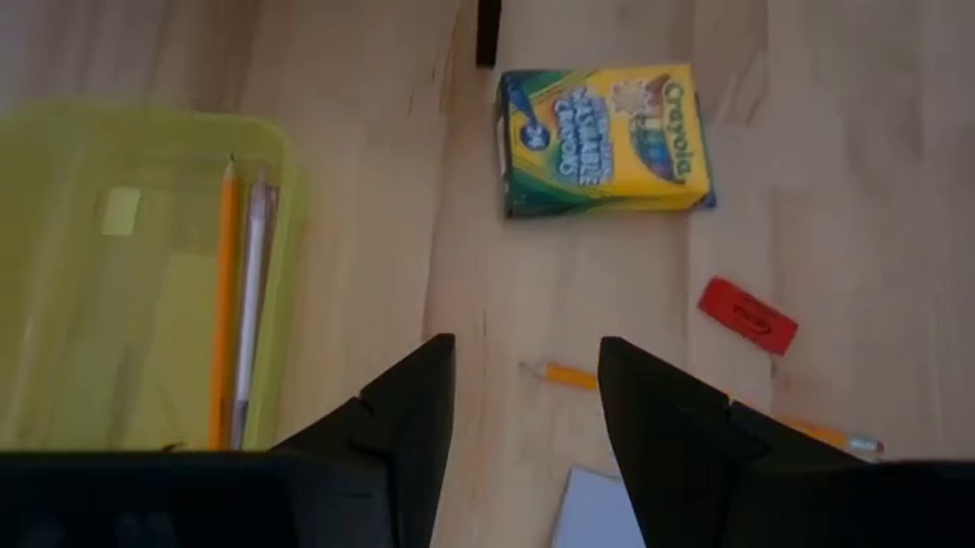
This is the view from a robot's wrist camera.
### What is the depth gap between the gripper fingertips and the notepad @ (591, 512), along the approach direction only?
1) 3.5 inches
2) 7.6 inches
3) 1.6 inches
1

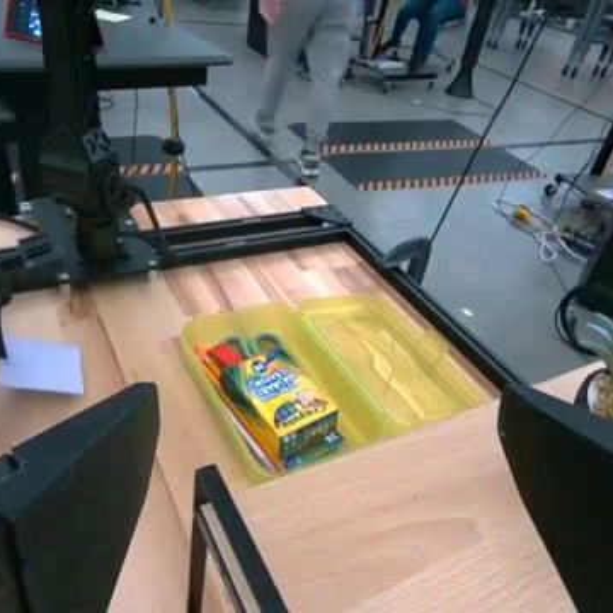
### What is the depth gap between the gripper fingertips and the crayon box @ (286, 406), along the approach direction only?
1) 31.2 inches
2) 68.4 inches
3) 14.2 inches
3

